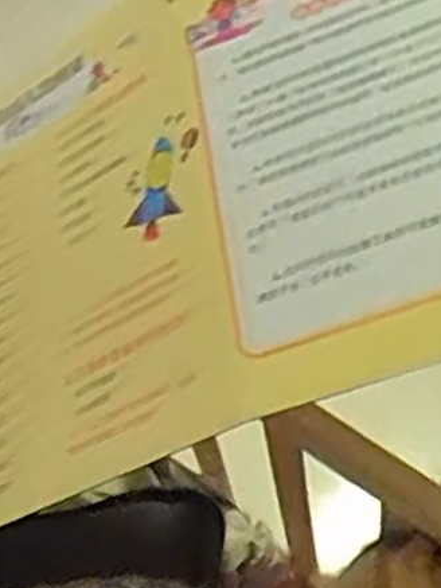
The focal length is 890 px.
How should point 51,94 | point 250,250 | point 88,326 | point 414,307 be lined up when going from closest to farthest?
point 414,307, point 250,250, point 88,326, point 51,94

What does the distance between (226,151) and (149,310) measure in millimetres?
92

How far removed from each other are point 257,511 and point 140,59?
373mm

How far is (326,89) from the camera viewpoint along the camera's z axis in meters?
0.471

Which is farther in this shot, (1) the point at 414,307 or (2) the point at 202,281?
(2) the point at 202,281

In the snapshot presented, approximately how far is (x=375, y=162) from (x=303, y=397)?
0.122 metres

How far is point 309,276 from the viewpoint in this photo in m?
0.424

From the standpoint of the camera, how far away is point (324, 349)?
40.2 centimetres

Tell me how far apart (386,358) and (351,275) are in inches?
1.83

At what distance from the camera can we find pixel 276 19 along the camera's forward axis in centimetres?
51.0

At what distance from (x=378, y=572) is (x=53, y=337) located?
22.7 cm

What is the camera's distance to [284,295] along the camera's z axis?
42.6 centimetres

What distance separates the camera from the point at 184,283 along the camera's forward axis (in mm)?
461

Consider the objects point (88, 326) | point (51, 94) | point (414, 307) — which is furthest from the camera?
point (51, 94)

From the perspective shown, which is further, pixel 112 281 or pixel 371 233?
pixel 112 281

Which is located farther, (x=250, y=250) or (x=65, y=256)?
(x=65, y=256)

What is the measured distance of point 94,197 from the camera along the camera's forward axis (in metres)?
0.531

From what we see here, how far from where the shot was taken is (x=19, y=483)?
1.565 feet

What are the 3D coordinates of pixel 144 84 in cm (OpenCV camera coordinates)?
(-4.2, -11.8, 54.1)

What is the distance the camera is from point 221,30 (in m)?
0.524

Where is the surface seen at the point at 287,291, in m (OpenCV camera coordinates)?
(0.032, -0.001, 0.427)

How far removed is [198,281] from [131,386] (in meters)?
0.063

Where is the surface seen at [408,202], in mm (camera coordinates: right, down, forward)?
(87, -42, 418)
